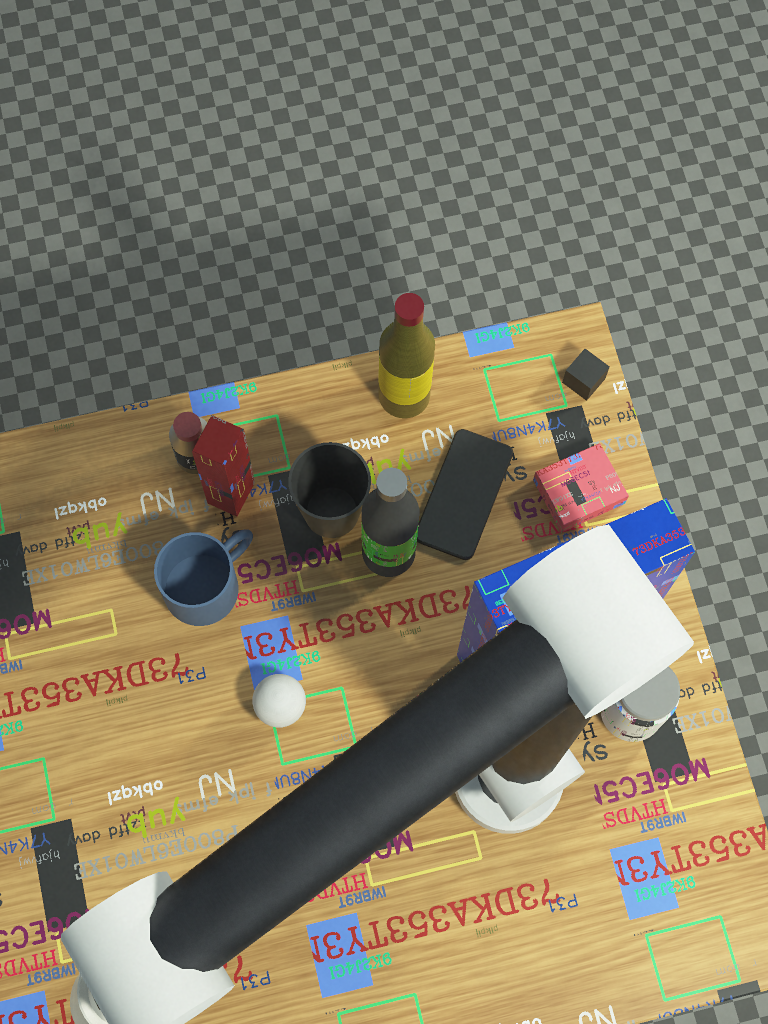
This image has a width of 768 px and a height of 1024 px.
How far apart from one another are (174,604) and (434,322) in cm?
113.3

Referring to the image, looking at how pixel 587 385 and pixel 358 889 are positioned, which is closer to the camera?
pixel 358 889

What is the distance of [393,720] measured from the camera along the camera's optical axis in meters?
1.062

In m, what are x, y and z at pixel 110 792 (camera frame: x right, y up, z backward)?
(-0.290, -0.297, -1.663)

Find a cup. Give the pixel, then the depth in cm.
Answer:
[330, 487], 176.9 cm

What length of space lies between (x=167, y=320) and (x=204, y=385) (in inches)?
5.37

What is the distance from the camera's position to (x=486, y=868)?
64.64 inches

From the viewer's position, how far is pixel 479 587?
4.701ft

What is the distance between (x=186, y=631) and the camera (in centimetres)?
171.9

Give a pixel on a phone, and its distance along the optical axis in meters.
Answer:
(464, 494), 1.764 meters

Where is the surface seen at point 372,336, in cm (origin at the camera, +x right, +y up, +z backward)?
(-1.9, 29.7, -265.0)

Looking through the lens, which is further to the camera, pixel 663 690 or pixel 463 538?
pixel 463 538

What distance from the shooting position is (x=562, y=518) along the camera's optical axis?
1735 mm

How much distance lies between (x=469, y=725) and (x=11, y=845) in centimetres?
78.8

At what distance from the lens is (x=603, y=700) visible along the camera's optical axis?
100.4 cm

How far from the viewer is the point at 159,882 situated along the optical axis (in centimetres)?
112.1

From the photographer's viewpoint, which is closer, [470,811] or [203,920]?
[203,920]

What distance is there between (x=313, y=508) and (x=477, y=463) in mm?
193

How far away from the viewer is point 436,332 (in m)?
2.653
